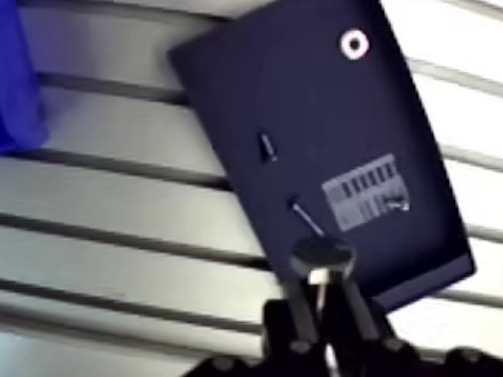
> Planning a pinch grasp on the black tray: how wide is it? Roughly is fine. Write numbers in words.
Thirteen centimetres.
> Could you work out the distance between the black tray @ (245,91) and the pin @ (305,216)? Roughly is fine. Write numbers in words.
Nine centimetres.
> What is the distance between the screw @ (265,148) and the label @ (368,194), measured point to point? Roughly is fine. Write numbers in words.
Seven centimetres.
> What's the range from the camera to the label? Roughly is fine. Write numbers in words.
Thirty-seven centimetres.
> How far back from the lens is the washer? Roughly is fine. Write numbers in words.
Thirty-four centimetres.
